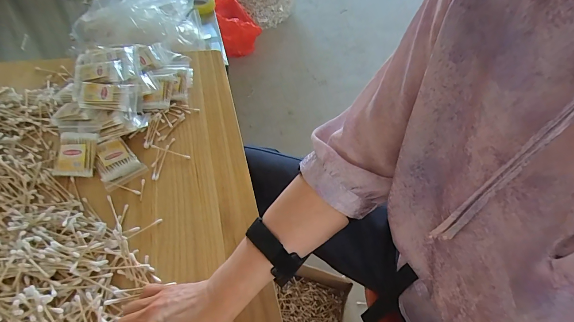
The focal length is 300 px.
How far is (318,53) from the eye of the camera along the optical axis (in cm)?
156.1

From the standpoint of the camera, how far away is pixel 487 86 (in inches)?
7.85

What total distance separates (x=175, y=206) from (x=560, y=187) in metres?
0.450

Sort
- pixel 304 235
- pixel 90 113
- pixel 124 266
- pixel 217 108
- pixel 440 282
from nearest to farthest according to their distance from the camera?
pixel 440 282, pixel 304 235, pixel 124 266, pixel 90 113, pixel 217 108

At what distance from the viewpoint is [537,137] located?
6.40 inches

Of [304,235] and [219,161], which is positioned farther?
[219,161]

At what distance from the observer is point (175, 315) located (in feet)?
1.025

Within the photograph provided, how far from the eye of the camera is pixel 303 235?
0.334 metres

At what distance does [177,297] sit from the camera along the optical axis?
33.3 cm

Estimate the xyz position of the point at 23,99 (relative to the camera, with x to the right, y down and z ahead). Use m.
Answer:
(-0.480, -0.112, 0.552)

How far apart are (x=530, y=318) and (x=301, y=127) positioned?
3.674 feet

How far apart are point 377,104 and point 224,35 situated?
49.00 inches

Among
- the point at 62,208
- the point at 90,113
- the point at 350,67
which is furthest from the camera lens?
the point at 350,67

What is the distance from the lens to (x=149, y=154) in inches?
20.77

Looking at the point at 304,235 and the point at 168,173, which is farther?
the point at 168,173

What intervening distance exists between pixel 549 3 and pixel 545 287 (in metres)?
0.154

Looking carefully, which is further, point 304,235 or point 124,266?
point 124,266

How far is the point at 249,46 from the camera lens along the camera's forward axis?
147.2 centimetres

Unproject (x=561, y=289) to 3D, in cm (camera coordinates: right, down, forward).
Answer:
(14.1, 6.6, 15.6)

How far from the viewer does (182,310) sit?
1.042 ft

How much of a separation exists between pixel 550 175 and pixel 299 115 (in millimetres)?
1173

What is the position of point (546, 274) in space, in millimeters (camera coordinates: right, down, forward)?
(139, 61, 163)

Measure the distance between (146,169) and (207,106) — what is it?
18.7cm
